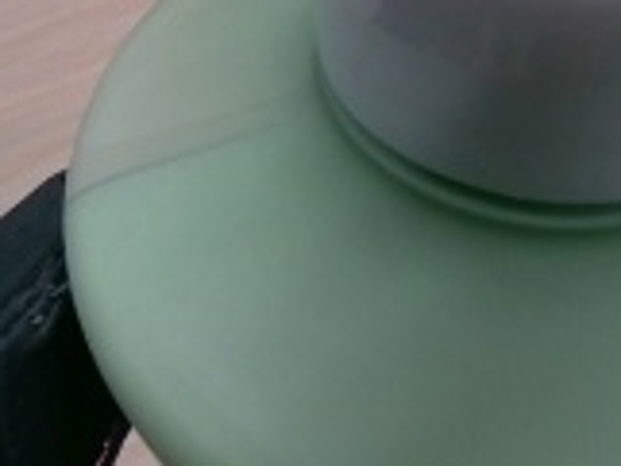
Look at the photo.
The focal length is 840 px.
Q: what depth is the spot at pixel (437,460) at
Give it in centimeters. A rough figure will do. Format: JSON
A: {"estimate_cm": 5}
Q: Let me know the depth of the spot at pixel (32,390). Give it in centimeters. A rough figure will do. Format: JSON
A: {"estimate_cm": 7}
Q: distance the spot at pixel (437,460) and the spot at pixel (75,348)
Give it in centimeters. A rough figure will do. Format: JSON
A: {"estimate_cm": 4}
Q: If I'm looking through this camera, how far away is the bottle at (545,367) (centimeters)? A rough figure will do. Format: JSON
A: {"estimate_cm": 6}
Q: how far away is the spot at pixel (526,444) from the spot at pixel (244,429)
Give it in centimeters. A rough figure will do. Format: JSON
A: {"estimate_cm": 2}
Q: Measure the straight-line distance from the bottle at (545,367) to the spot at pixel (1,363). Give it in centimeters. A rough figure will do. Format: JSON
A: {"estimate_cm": 4}
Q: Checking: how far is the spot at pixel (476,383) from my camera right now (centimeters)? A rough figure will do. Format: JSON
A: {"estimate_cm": 6}
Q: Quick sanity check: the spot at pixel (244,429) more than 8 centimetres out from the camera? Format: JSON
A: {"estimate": false}
